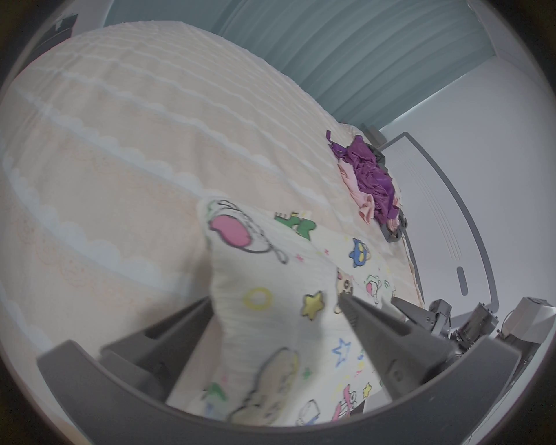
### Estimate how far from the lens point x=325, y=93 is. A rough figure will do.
It's roughly 105 cm from the lens.

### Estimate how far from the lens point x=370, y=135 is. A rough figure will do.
It's roughly 123 cm from the lens.

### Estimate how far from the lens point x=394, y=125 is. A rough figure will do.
It's roughly 113 cm from the lens.

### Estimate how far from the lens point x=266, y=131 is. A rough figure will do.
It's roughly 23 cm from the lens.

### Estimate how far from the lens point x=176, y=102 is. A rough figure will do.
It's roughly 13 cm from the lens.

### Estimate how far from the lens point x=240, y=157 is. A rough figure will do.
It's roughly 16 cm from the lens.

